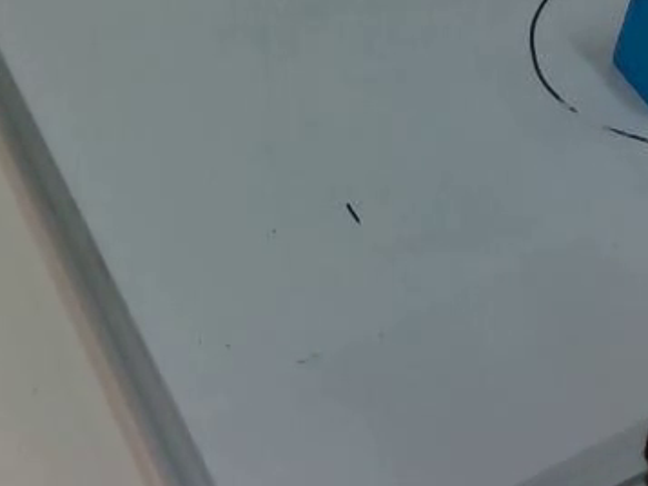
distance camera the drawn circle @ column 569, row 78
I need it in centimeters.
53.8

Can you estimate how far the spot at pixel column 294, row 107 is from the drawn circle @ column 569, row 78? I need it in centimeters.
13.3

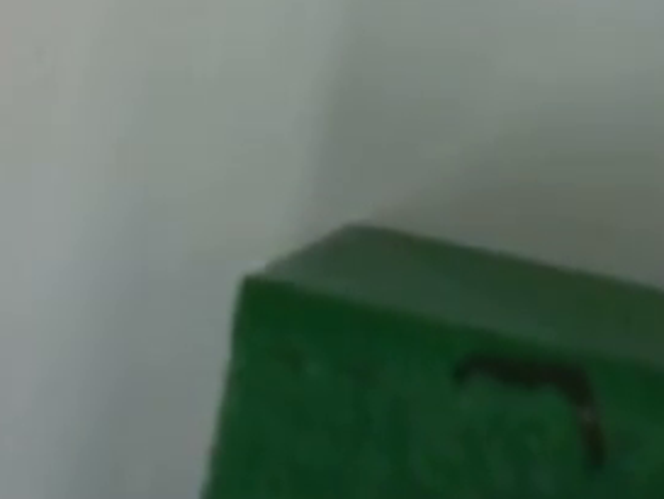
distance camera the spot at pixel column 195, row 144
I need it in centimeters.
14.1

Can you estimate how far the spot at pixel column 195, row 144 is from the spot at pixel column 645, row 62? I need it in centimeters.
4.2

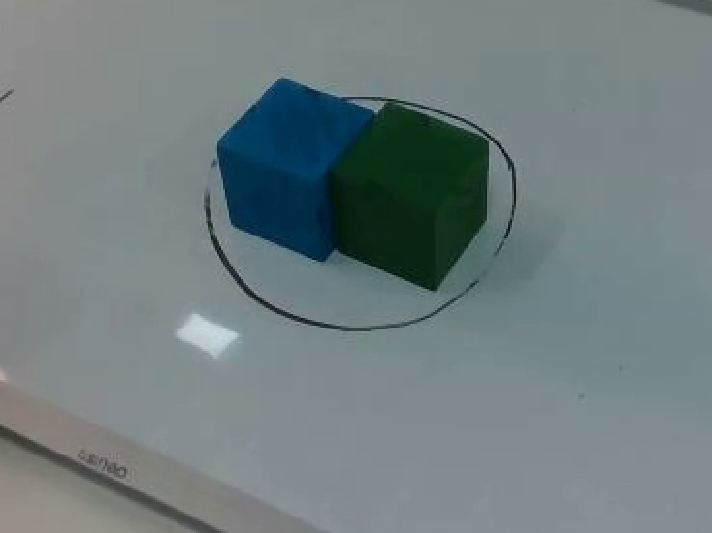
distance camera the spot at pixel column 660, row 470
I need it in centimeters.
43.6

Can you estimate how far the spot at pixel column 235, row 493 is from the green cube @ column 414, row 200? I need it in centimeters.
13.3

